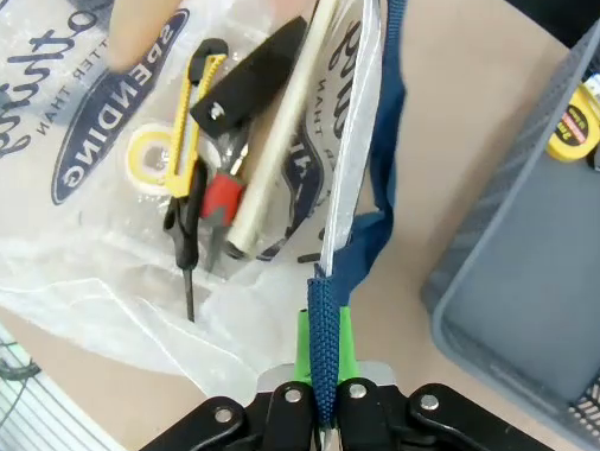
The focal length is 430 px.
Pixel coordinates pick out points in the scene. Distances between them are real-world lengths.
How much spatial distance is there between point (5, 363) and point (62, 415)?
0.444 ft

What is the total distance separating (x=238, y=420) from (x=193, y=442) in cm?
1.2

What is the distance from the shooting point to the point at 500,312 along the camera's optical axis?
355 mm

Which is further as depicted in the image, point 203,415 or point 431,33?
point 431,33

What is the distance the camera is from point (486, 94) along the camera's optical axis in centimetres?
33.9

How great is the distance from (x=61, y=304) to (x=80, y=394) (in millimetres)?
101

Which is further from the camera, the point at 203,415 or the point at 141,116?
the point at 141,116

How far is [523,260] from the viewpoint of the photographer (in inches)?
13.96

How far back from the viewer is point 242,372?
1.168ft

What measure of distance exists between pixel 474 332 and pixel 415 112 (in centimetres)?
20.2

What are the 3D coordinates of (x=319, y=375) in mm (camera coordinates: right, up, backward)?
(5, -40, -111)

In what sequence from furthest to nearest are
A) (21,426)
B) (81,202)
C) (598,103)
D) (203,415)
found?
(21,426) → (81,202) → (598,103) → (203,415)

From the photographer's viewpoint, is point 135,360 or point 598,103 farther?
point 135,360

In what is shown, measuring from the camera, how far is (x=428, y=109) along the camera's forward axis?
34.8 centimetres

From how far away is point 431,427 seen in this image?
89mm

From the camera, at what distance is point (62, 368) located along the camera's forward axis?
1.306 feet

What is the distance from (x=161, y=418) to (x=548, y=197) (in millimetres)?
426

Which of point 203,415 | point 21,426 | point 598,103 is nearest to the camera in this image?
point 203,415

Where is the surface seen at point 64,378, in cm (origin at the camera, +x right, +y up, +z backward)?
(-25.6, -16.3, -39.7)

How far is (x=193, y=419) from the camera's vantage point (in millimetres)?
93

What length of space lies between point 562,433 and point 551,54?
31.3cm

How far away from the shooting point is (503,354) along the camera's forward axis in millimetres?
351

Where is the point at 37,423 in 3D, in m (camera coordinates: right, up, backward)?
(-0.441, -0.324, -0.569)
